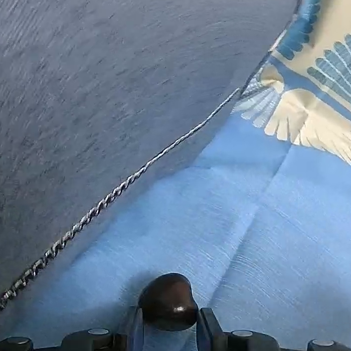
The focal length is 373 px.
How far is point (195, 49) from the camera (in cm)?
16.4
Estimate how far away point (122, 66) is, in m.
0.12
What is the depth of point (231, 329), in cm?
20.8
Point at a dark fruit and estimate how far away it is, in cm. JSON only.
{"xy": [168, 302], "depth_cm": 15.0}
